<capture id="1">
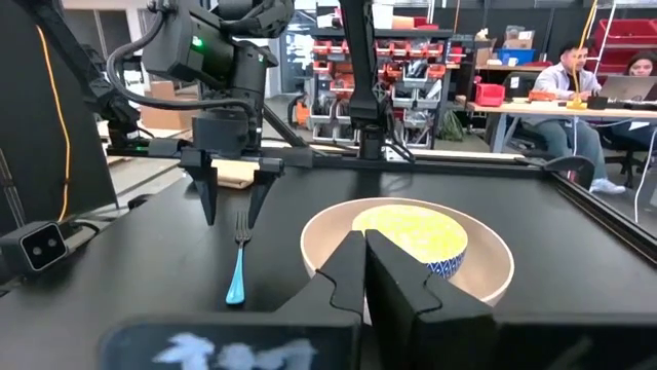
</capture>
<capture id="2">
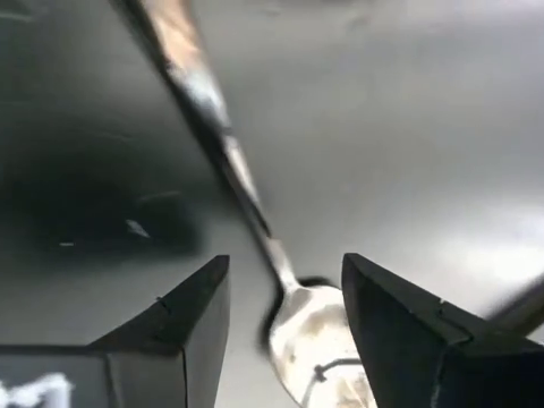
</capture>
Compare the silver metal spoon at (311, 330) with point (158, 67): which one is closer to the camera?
Point (158, 67).
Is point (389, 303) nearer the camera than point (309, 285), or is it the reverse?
Point (389, 303).
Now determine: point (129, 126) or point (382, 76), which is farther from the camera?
Point (382, 76).
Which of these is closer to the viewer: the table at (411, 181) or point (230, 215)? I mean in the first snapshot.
Point (230, 215).
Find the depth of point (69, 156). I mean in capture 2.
0.09 m.
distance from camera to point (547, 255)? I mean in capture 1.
0.42 m.
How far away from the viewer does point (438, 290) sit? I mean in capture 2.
0.21 m.
